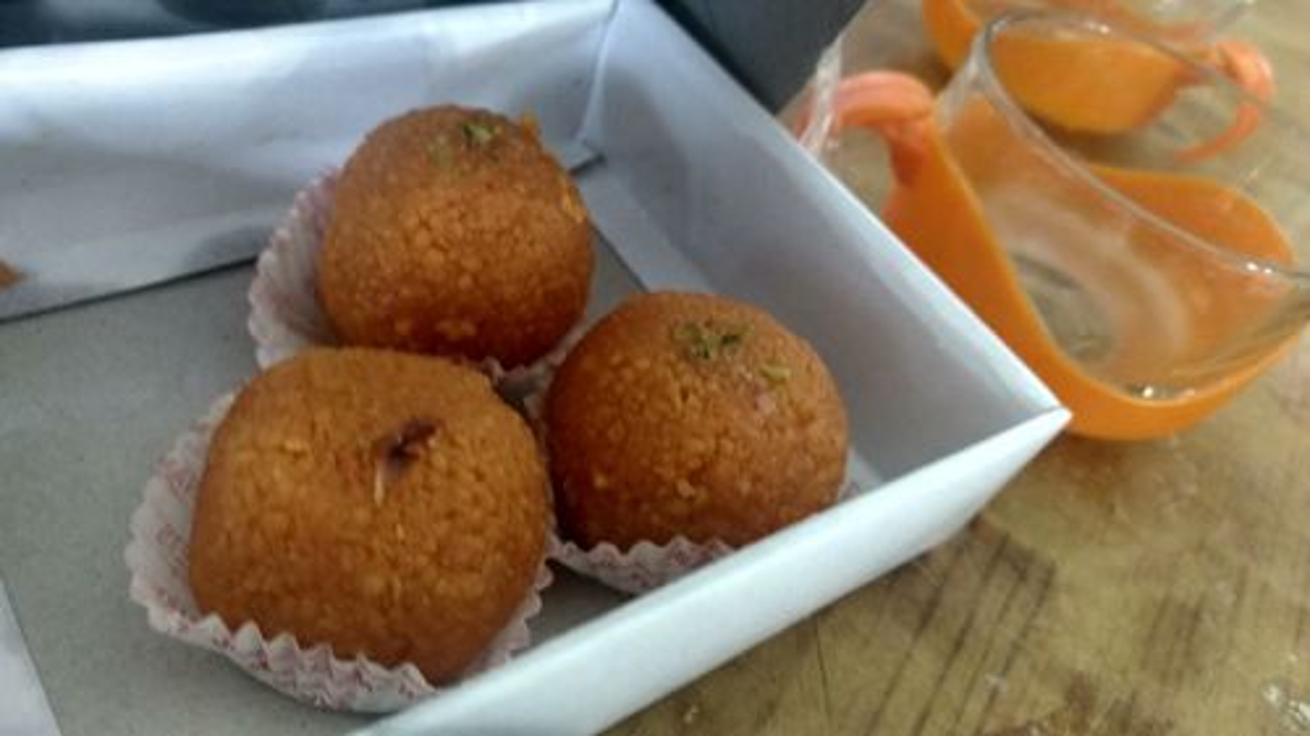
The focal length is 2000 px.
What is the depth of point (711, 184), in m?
0.35
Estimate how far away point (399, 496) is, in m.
0.26
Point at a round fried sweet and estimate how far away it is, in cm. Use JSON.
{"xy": [370, 509], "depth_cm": 25.6}
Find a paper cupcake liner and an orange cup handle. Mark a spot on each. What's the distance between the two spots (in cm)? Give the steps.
Paper cupcake liner: at (250, 645), depth ~ 25.9 cm
Orange cup handle: at (884, 113), depth ~ 34.9 cm
Offset across the image ~ 12.2 cm
Depth offset = 34.9 - 25.9 = 9.0 cm
Straight-line distance = sqrt(offset across the image**2 + depth offset**2) = sqrt(12.2**2 + 9.0**2) = 15.2 cm
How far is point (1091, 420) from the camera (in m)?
0.34
